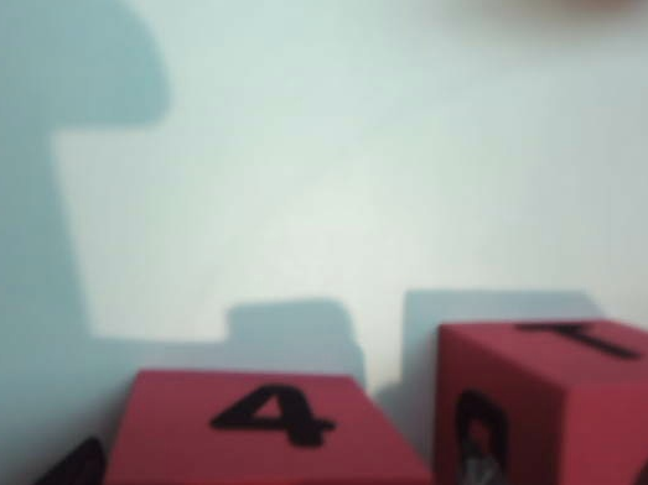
Question: Check: the surface at (369, 262) nearer than 0.06 m to camera? Answer in JSON.
Answer: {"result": false}

Question: For the surface at (475, 275) and the surface at (13, 443), how much farther from the camera is the first (meters)? Answer in JSON.
Answer: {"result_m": 0.021}

Question: distance from the surface at (13, 443) to the surface at (369, 262) (meters)? Answer in JSON.
Answer: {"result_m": 0.087}

Question: Taking the surface at (91, 441) as the closer one, how much farther is the surface at (519, 249) (meters)? Answer in JSON.
Answer: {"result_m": 0.052}

